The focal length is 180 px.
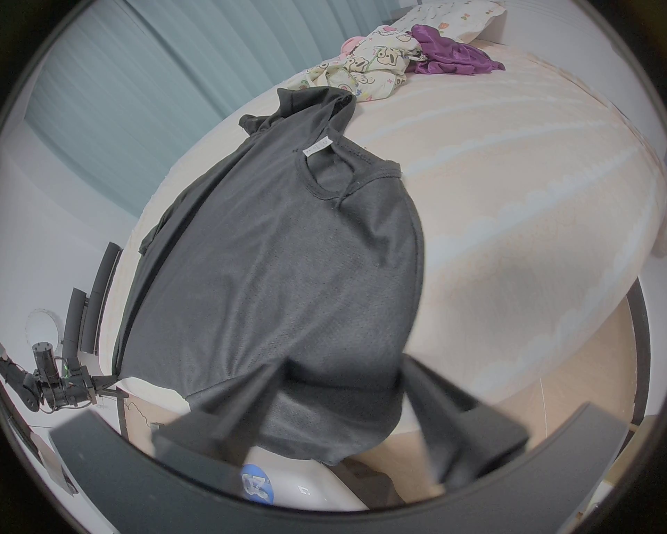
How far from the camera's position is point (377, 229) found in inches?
4.38

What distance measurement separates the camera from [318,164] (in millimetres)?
163

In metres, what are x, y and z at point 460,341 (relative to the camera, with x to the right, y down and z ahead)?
(0.066, 0.038, 0.076)

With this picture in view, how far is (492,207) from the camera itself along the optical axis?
0.305ft

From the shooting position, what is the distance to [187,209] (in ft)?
0.894

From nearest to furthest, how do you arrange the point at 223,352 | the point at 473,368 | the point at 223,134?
the point at 473,368, the point at 223,352, the point at 223,134

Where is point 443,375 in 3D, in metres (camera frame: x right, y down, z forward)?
(0.056, 0.055, 0.074)

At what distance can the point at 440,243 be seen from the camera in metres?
0.099

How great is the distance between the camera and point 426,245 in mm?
102

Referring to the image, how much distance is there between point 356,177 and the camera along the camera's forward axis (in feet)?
0.432

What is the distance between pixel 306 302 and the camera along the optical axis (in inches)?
4.31

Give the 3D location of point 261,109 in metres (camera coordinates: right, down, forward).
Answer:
(-0.239, -0.529, 0.457)

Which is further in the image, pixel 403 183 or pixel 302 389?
pixel 403 183

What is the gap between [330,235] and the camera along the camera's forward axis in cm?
12.2

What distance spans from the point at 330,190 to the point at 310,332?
4.39 inches

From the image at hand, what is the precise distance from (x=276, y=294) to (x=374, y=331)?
70 millimetres

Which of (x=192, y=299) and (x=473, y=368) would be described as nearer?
(x=473, y=368)

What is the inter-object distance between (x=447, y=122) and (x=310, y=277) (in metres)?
0.213

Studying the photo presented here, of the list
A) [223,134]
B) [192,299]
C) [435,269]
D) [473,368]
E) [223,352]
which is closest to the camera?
[473,368]

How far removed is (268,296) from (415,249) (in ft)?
0.331

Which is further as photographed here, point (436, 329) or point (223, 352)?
point (223, 352)

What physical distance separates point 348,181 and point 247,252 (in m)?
0.105

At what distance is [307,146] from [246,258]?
0.468 ft
